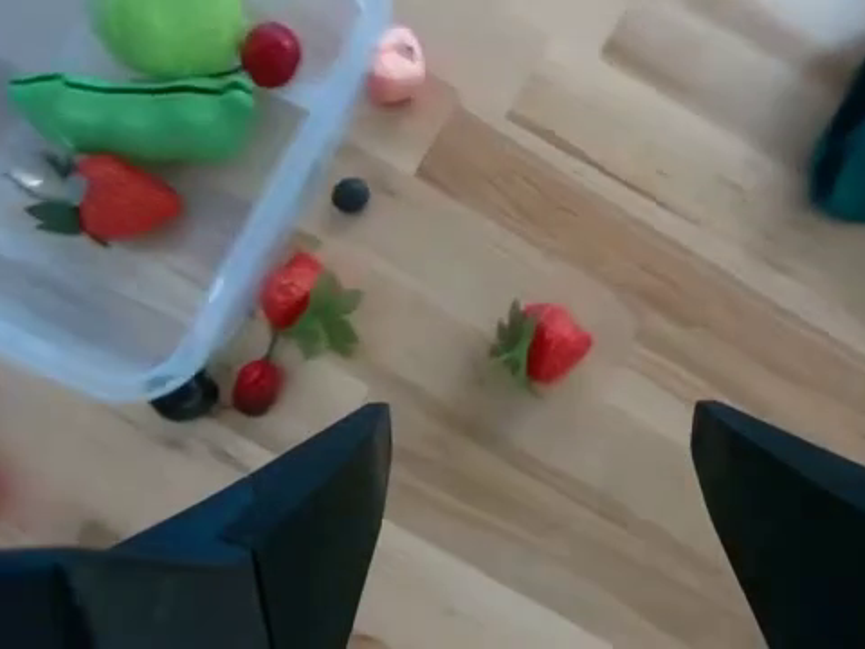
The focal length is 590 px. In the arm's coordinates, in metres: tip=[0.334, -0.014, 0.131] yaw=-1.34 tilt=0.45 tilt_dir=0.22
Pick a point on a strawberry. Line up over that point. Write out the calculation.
Strawberry: pixel (541, 343)
Spot straight below the gripper: (517, 400)
Gap right in the image ≈ 0.007 m
Gap up in the image ≈ 0.023 m
Image right, in the arm's axes = (cos(yaw), sin(yaw)) = (cos(-1.34), sin(-1.34)) = (0.229, -0.973)
Image up, in the arm's axes = (-sin(yaw), cos(yaw)) = (0.973, 0.229)
Move = gap right · image right + gap up · image up = 0.007 · (0.229, -0.973) + 0.023 · (0.973, 0.229) = (0.024, -0.002) m
Target = tip + move = (0.334, -0.014) + (0.024, -0.002) = (0.358, -0.016) m
Length of the move = √(0.024² + (-0.002)²) = 0.024 m
Lined up to begin with (within 0.02 m)? 0.024 ≥ 0.02, so no
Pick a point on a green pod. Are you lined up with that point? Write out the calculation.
Green pod: pixel (134, 109)
Spot straight below the gripper: (517, 400)
Gap right in the image ≈ -0.148 m
Gap up in the image ≈ 0.110 m
Image right, in the arm's axes = (cos(yaw), sin(yaw)) = (cos(-1.34), sin(-1.34)) = (0.229, -0.973)
Image up, in the arm's axes = (-sin(yaw), cos(yaw)) = (0.973, 0.229)
Move = gap right · image right + gap up · image up = -0.148 · (0.229, -0.973) + 0.110 · (0.973, 0.229) = (0.073, 0.169) m
Target = tip + move = (0.334, -0.014) + (0.073, 0.169) = (0.407, 0.155) m
Length of the move = √(0.073² + 0.169²) = 0.184 m
Lined up (within 0.02 m)? 0.184 ≥ 0.02, so no
